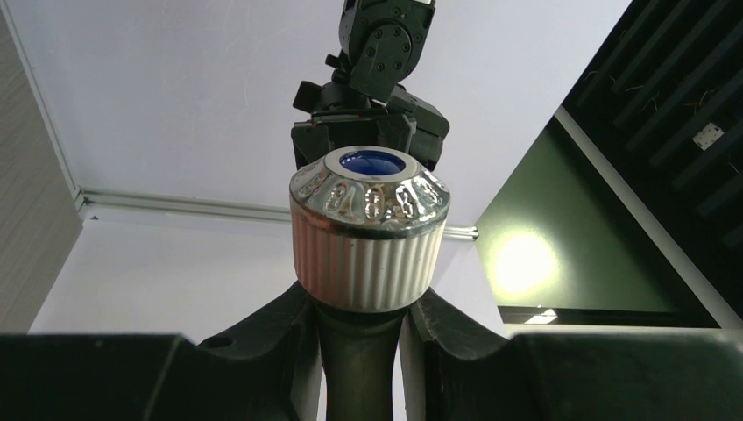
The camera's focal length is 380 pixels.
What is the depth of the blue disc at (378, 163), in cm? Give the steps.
Physical span ≈ 1.7 cm
Edges: (340, 160), (404, 165)
Span in the image = √((404 − 340)² + (165 − 160)²) = 64 px
Distance = focal length × physical span / span in the image = 380 × 1.7 / 64 = 10.1 cm
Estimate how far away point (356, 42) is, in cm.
28.0
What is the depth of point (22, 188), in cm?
55.8
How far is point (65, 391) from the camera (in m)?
0.03
